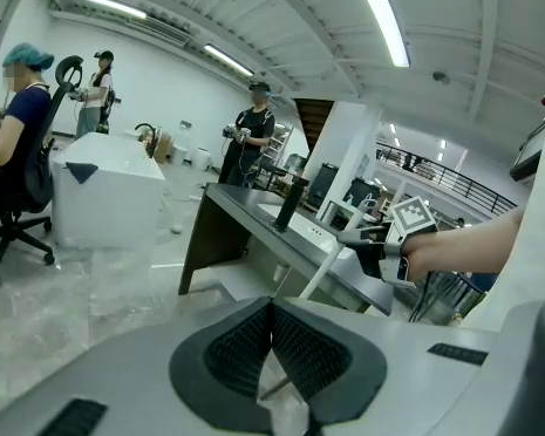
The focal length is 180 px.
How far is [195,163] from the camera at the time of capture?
4.146 m

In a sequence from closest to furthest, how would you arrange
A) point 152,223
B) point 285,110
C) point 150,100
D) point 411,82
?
point 152,223 < point 411,82 < point 150,100 < point 285,110

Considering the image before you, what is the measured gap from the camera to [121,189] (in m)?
0.895

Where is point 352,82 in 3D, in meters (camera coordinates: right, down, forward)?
(1.312, -2.194, 2.323)

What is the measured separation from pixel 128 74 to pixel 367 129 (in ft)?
15.701

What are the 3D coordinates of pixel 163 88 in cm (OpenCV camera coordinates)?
(-240.4, -287.8, 299.9)

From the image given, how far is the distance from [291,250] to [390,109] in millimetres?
3362

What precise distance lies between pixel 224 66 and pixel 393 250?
510.4cm

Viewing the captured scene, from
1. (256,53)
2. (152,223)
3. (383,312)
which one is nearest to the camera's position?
(383,312)

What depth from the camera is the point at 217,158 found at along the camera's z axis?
4.748m

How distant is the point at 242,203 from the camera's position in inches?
27.29

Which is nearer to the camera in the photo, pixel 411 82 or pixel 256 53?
pixel 411 82

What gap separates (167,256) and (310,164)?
3.143m

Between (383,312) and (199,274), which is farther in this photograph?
(199,274)

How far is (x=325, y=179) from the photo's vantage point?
131.34 inches

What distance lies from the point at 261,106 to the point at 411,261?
205.5cm

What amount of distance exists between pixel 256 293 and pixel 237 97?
4.951 metres

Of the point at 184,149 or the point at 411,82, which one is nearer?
the point at 411,82

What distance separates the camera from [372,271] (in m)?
0.337

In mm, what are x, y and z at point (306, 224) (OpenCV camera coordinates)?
(175, 34, 903)

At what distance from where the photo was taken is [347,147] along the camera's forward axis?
3200 millimetres

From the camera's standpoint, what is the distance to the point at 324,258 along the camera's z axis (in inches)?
20.28

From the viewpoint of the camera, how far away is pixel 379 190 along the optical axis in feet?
8.882
